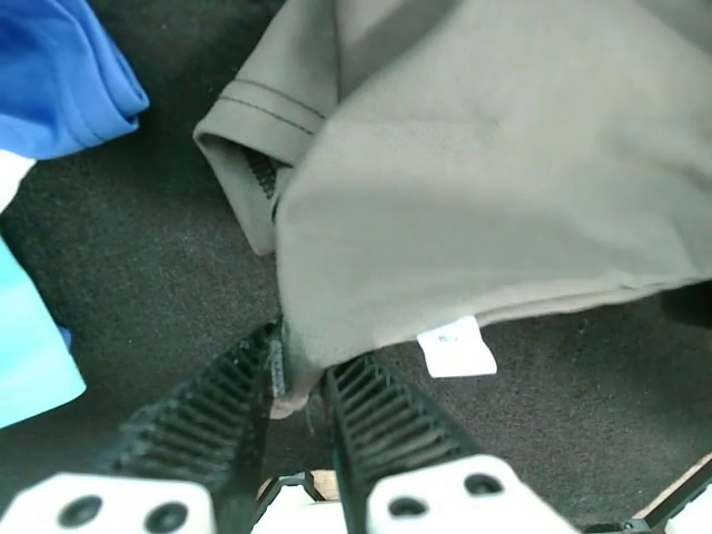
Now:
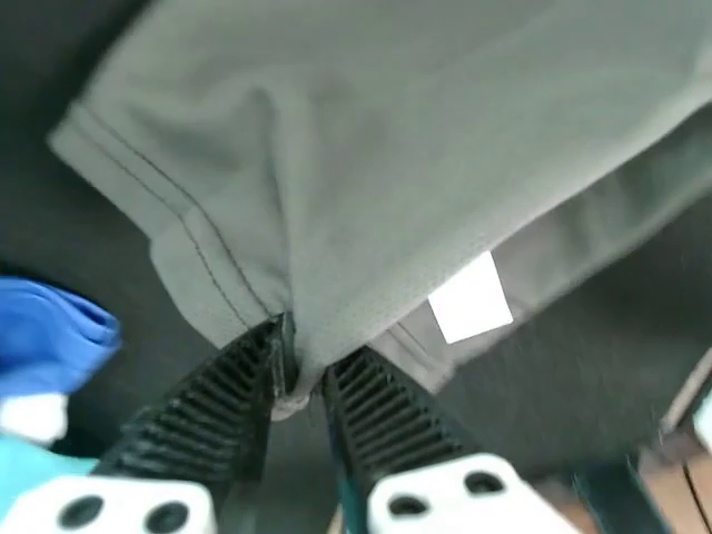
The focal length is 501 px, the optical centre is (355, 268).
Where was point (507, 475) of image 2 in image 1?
on the gripper
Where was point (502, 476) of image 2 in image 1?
on the gripper
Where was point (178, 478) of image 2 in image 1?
on the gripper
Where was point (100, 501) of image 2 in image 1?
on the gripper
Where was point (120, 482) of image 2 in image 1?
on the gripper
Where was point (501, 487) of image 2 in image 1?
on the gripper
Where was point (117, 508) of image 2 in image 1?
on the gripper
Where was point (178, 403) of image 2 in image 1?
on the gripper
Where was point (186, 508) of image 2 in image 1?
on the gripper
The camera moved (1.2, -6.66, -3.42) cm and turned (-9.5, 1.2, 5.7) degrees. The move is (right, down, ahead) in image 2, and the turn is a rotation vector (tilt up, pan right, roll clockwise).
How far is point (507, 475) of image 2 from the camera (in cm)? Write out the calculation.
Same point in image 1: it moves with the camera, so can't triangulate
Depth: about 7.8 cm
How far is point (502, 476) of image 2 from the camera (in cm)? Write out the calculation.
Same point in image 1: it moves with the camera, so can't triangulate
Depth: about 7.8 cm
